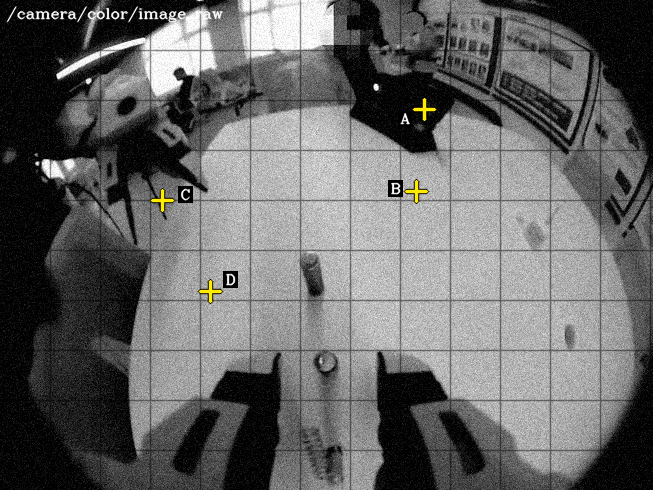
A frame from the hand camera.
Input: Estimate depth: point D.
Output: About 20.7 cm.
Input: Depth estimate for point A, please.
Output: About 31.1 cm.
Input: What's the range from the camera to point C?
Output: About 161.4 cm.
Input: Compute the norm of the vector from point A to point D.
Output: About 45.6 cm.
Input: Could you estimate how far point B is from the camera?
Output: About 28.4 cm.
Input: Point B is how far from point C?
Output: About 227.5 cm.
